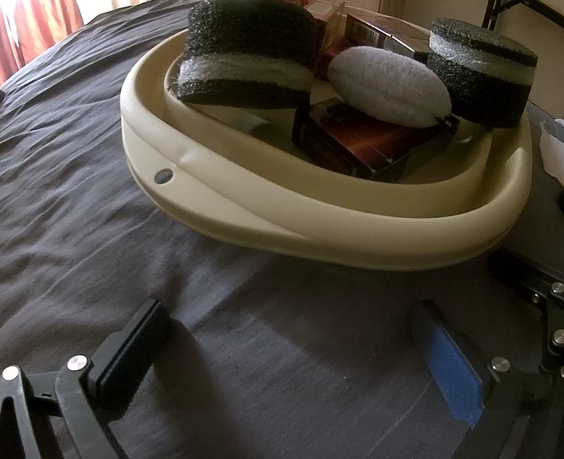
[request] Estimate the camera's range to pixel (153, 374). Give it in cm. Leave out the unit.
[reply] 9.6
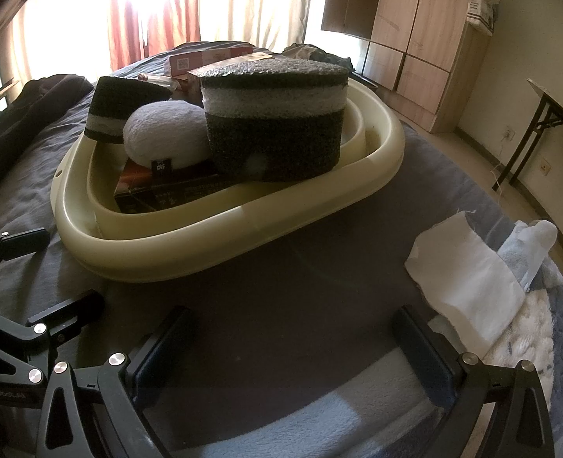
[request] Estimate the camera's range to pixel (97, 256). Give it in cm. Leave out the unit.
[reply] 7.7
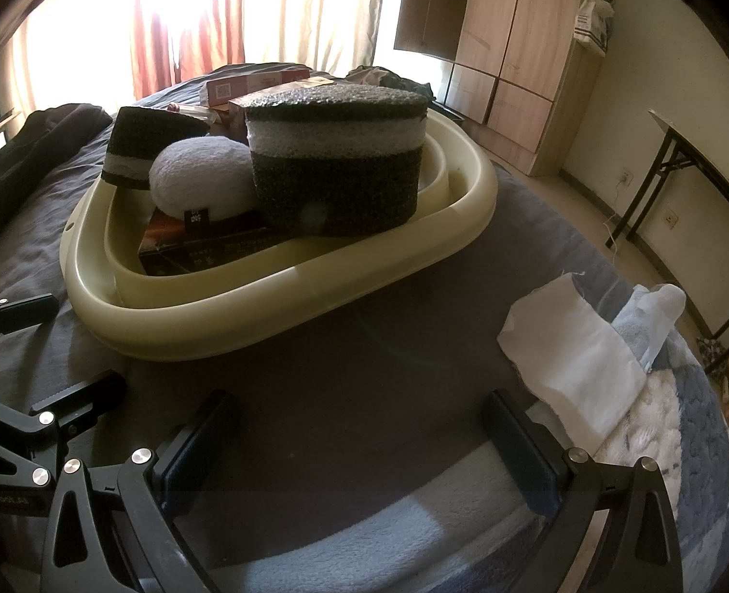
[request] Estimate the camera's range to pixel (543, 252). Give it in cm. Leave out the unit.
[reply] 20.6
